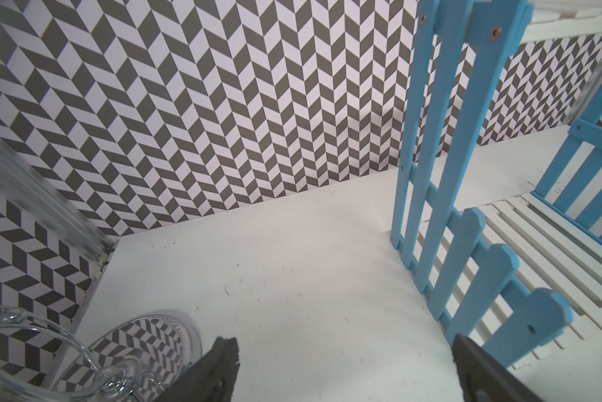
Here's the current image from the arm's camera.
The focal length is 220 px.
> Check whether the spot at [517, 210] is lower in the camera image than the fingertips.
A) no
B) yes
A
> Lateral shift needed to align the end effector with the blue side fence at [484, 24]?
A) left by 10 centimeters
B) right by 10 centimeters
B
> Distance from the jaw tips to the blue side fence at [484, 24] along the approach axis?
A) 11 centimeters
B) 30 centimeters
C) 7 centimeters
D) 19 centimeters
A
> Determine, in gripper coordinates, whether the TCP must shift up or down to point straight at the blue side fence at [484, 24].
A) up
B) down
A
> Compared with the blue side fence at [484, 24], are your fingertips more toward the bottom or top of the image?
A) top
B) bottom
B
